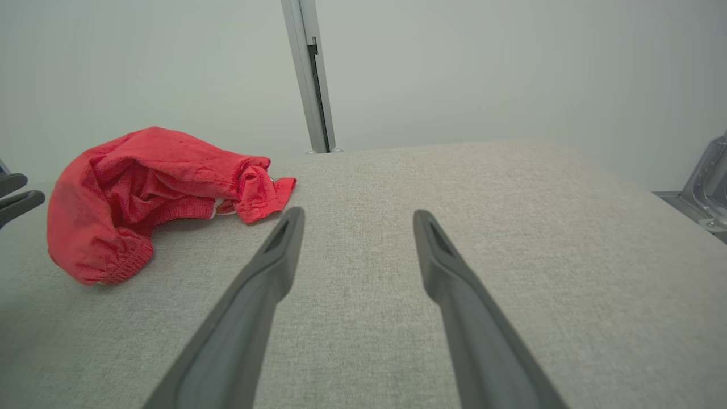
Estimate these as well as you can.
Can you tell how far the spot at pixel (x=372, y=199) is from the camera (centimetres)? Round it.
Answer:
I'd estimate 30 centimetres.
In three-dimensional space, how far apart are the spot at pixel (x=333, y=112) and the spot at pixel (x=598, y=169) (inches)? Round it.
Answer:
I'd say 21 inches.
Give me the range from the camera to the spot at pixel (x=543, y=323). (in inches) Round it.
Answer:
The depth is 7 inches.
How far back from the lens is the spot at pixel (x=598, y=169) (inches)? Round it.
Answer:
13 inches, roughly.
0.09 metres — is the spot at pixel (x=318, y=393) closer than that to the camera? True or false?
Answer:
false
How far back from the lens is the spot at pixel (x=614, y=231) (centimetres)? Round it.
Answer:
Approximately 23 centimetres.
